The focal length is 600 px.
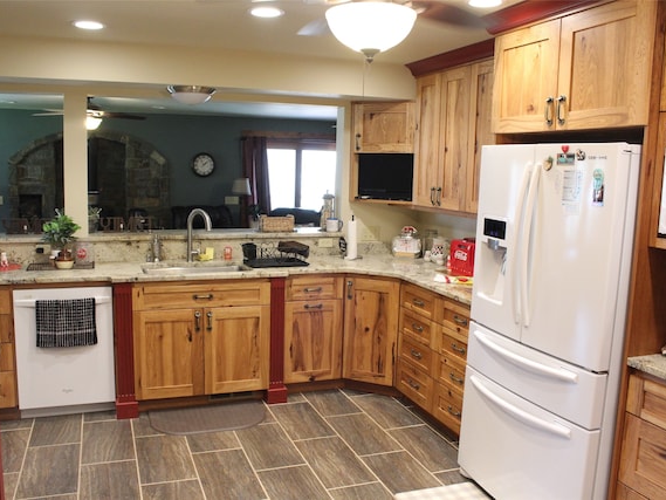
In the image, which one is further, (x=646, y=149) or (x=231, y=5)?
(x=231, y=5)

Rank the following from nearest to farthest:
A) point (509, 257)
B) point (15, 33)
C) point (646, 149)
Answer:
point (646, 149) → point (509, 257) → point (15, 33)

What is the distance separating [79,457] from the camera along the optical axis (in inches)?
126

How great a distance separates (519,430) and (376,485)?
2.60 feet

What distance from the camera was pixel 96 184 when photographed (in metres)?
8.93

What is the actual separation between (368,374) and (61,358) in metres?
1.95

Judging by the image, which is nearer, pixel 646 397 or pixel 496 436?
pixel 646 397

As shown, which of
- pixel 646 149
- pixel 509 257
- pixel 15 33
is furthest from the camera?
pixel 15 33

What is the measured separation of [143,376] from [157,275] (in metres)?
0.63

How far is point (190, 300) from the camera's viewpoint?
12.2 feet

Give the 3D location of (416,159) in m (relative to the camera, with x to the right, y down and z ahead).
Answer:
(0.58, -0.63, 4.23)

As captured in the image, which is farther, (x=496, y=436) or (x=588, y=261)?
(x=496, y=436)

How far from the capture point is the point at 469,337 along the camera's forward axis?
3017 mm

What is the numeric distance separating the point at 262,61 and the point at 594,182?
2.35 meters

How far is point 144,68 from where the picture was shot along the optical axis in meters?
3.67

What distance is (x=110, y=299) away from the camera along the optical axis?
11.9 ft

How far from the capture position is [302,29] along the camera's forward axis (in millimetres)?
2966

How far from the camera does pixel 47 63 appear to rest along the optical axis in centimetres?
351

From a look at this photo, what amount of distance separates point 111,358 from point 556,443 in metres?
2.56

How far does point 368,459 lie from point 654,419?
1525mm

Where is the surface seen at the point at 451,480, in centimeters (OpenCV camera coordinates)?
(60, 117, 308)

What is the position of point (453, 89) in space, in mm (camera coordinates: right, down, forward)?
(765, -1018, 3861)

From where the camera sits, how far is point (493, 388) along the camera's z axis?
111 inches
